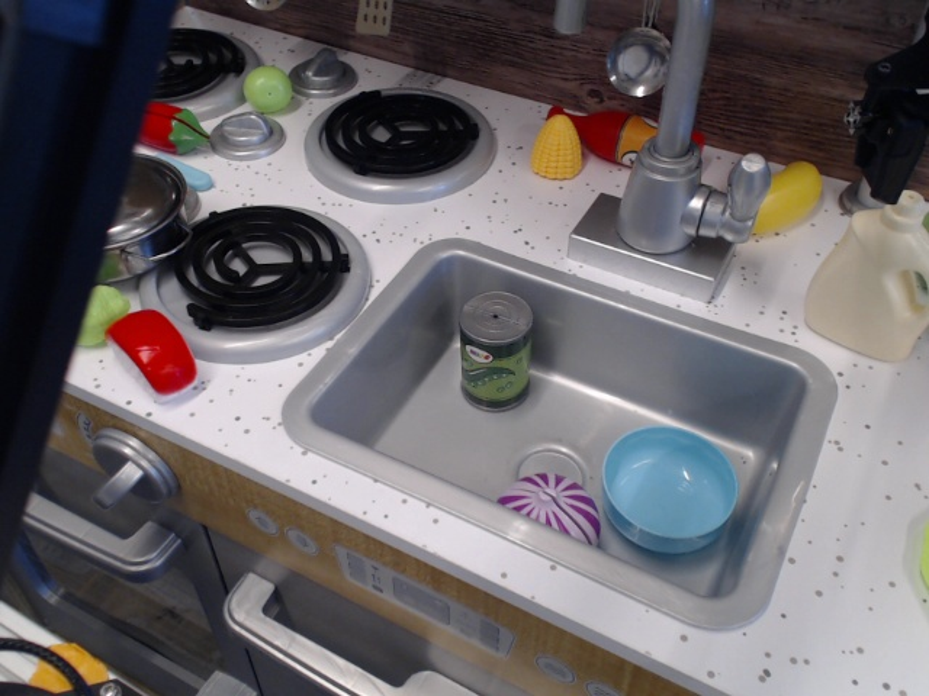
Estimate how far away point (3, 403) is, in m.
0.138
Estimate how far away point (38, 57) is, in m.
0.109
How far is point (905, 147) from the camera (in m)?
0.356
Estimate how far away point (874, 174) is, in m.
0.375
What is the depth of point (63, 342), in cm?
13.7
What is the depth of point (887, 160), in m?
0.362
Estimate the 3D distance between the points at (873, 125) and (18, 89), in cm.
33.6
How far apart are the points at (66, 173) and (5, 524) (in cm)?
6.9
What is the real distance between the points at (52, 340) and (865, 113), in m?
0.326
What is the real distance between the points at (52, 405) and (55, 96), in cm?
5.4
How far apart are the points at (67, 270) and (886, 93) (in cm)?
33.2
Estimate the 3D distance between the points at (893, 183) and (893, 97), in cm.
4.1
